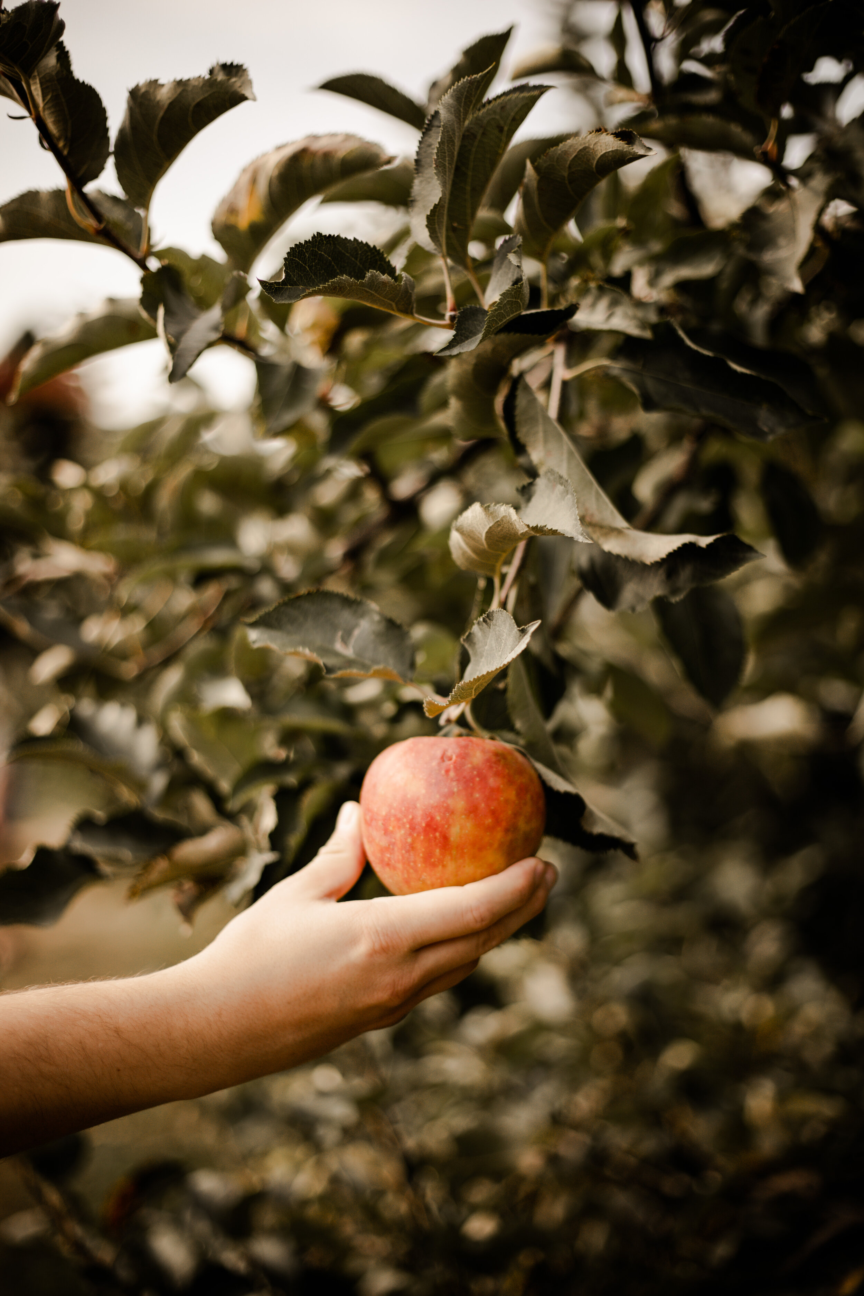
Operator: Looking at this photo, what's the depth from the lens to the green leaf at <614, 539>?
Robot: I'd say 35.9 cm.
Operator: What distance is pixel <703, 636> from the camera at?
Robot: Somewhere near 53.1 cm.
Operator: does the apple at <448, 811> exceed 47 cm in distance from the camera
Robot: no
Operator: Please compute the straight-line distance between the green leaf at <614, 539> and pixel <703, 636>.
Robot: Looks like 19.8 cm.
